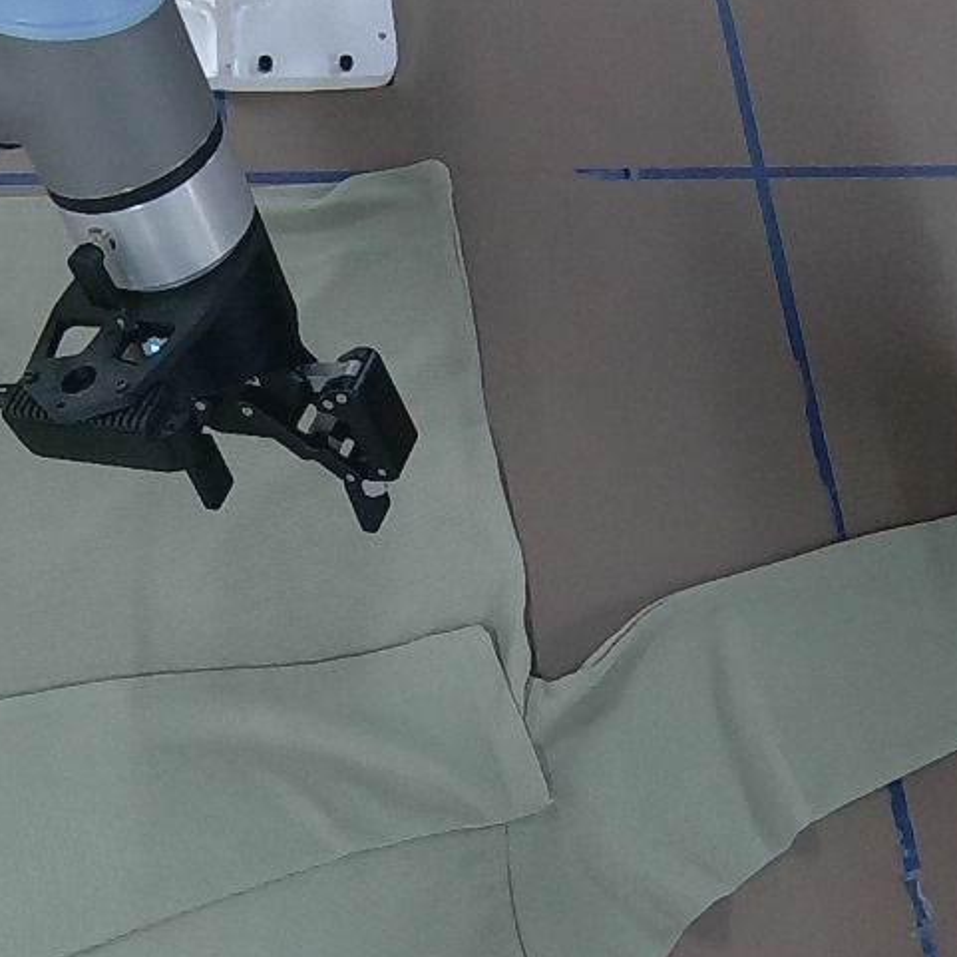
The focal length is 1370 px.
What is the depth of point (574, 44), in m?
1.068
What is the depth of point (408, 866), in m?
0.794
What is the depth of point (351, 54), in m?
1.035
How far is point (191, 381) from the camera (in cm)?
58.4
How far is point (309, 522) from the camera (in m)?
0.885
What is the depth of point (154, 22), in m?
0.483
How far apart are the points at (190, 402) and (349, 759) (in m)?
0.282
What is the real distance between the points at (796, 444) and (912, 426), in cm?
8.4
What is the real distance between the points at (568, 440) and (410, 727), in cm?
23.3
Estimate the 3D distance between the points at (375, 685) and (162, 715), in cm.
12.9
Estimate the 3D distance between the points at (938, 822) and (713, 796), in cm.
13.5
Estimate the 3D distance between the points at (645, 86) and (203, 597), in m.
0.541
